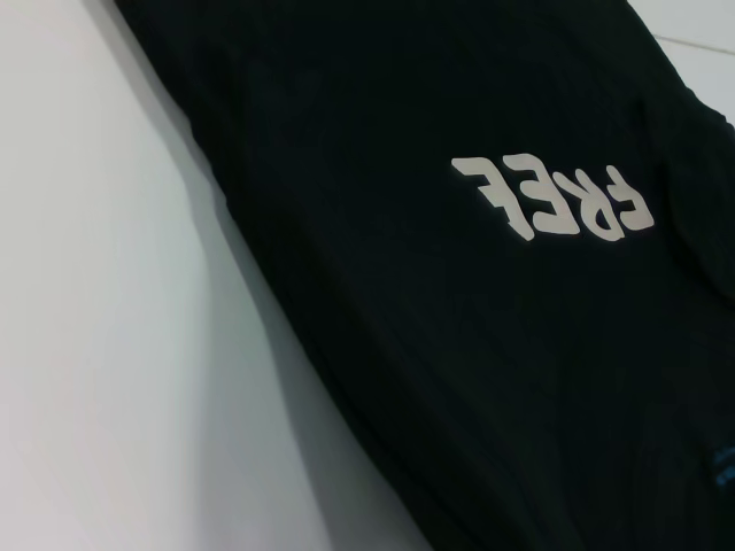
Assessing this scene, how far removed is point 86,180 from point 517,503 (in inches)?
7.30

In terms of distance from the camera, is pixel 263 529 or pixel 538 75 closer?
pixel 263 529

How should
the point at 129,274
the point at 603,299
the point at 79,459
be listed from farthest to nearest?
the point at 603,299 → the point at 129,274 → the point at 79,459

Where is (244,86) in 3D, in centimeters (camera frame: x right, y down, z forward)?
(-4.9, -8.2, 29.8)

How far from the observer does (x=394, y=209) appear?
31.6 cm

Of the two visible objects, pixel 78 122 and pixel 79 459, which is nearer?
pixel 79 459

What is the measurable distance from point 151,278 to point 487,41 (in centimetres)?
30.3

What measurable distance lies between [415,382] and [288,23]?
0.658ft

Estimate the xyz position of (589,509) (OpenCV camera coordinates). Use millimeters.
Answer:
(90, 90, 277)

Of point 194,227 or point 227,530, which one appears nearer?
point 227,530

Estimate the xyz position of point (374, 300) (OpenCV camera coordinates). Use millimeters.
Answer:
(6, 8, 266)

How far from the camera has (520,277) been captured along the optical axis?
336 mm

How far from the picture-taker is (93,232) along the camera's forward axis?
0.235 metres

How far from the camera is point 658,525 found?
0.958 feet

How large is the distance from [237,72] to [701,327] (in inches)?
11.23

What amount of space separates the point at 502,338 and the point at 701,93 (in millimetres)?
431

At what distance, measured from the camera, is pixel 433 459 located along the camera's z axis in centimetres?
23.6

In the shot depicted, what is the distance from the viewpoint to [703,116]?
1.830 feet

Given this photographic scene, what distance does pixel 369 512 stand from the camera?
0.234 meters

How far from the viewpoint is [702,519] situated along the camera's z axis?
308 mm

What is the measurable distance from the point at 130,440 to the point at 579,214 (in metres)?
0.283

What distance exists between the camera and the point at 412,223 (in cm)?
31.7

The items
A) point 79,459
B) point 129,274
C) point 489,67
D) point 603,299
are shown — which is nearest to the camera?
point 79,459
